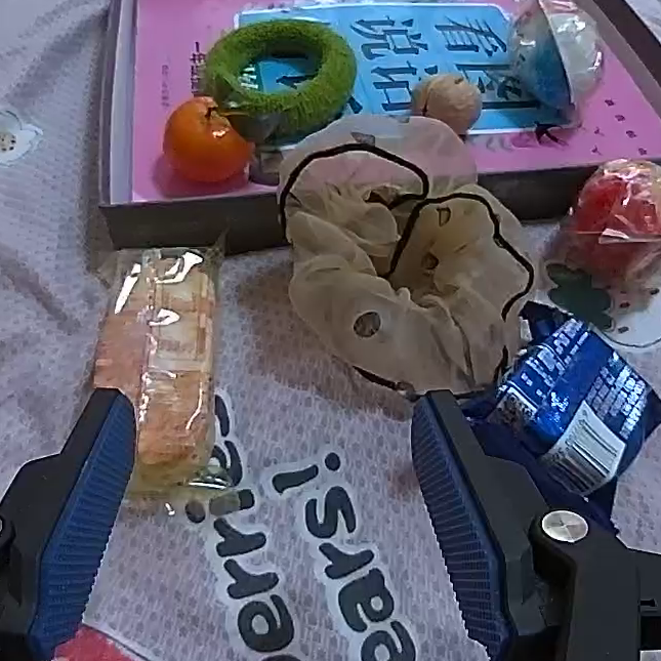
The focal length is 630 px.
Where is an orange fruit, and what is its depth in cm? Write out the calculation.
Location: (206, 150)
Endpoints: (173, 110), (230, 178)
Size in pixels = √((230 - 173)² + (178 - 110)²) = 89 px
True size ≈ 3.7 cm
Depth = focal length · true size / size in pixels = 630 · 3.7 / 89 = 26.2 cm
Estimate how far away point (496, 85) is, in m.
0.319
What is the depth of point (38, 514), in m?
0.080
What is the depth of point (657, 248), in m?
0.203
